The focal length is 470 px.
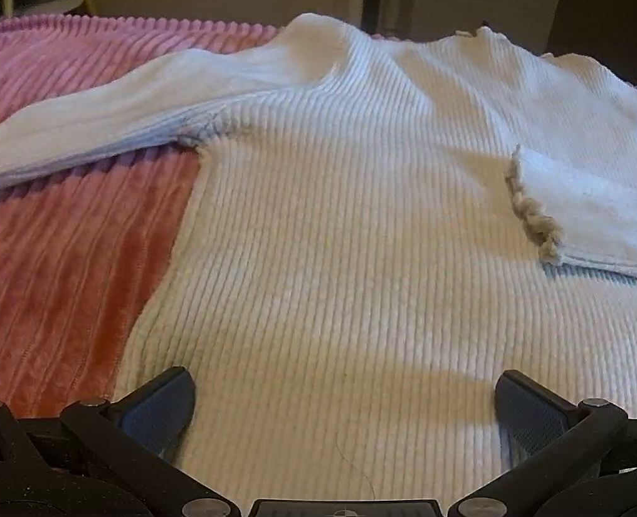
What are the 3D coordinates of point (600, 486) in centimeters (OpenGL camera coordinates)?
(4.4, -3.6, -5.8)

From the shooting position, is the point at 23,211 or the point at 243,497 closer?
the point at 243,497

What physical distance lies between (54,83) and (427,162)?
287 millimetres

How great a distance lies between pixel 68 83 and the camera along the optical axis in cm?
30.6

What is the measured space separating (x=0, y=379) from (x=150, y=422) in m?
0.077

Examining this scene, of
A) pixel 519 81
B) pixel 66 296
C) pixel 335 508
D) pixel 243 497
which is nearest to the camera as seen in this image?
pixel 335 508

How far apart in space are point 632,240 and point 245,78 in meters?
0.246

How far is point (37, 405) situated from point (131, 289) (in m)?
0.058

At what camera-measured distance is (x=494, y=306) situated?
0.164 m

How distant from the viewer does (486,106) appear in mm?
278

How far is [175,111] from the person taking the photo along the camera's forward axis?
0.776ft

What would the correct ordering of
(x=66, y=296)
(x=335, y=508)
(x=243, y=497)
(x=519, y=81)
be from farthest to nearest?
(x=519, y=81), (x=66, y=296), (x=243, y=497), (x=335, y=508)

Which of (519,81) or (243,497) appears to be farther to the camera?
(519,81)

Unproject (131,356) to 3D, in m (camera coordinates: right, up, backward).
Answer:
(-0.063, -0.033, -0.147)

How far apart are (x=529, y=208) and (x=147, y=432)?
7.09 inches

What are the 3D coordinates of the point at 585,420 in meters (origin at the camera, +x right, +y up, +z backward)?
(0.056, -0.034, -0.084)

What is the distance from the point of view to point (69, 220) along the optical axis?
19.9 centimetres

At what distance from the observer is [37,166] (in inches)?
8.45

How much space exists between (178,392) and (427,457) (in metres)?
0.075

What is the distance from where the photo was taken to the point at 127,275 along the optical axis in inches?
6.93

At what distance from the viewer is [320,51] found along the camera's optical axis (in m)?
0.318

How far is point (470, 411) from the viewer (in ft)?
0.452

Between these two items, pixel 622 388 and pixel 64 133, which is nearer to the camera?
pixel 622 388
